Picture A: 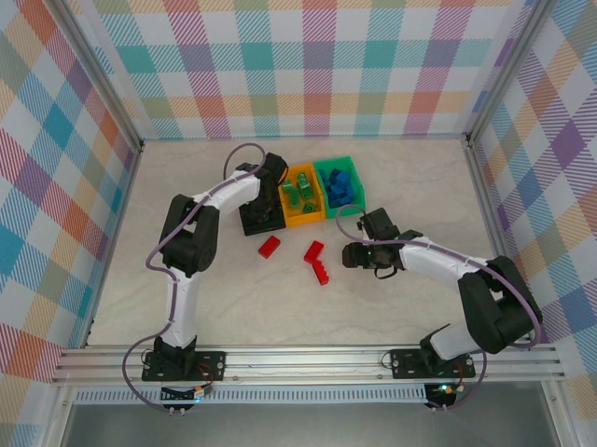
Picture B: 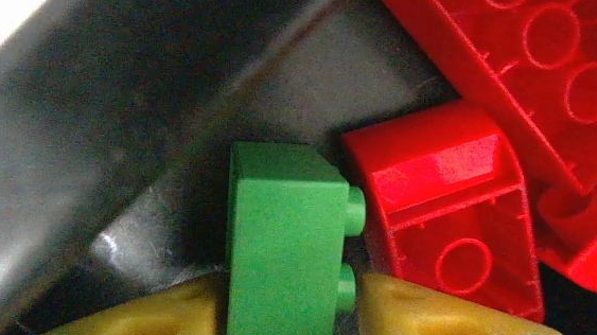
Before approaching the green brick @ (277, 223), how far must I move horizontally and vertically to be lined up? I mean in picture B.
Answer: 0.1 inches to the left, 1.2 inches up
